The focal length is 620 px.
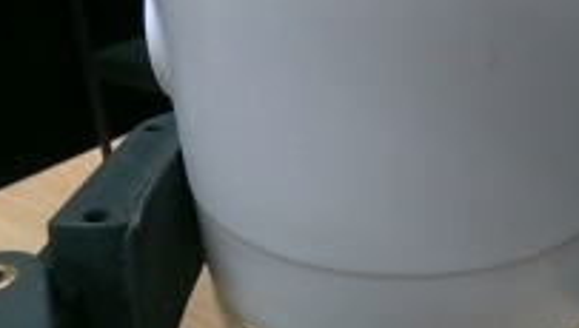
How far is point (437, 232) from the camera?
0.063 metres

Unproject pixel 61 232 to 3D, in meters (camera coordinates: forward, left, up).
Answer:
(0.071, 0.025, -0.007)

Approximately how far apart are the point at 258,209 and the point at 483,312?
0.090 feet

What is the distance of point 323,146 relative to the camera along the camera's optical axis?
0.199ft

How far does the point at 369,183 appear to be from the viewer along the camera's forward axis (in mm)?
61

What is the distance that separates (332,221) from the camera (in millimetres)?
65

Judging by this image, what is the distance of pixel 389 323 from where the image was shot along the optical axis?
0.228 feet

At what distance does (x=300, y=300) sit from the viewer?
2.84 inches

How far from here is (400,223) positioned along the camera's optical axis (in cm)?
6.3

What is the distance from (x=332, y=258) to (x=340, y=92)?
19mm

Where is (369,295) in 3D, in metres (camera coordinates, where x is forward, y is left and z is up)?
(0.068, -0.009, -0.014)

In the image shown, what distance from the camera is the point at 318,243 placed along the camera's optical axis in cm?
6.7

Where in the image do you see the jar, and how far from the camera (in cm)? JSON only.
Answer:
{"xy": [426, 121], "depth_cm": 5.7}
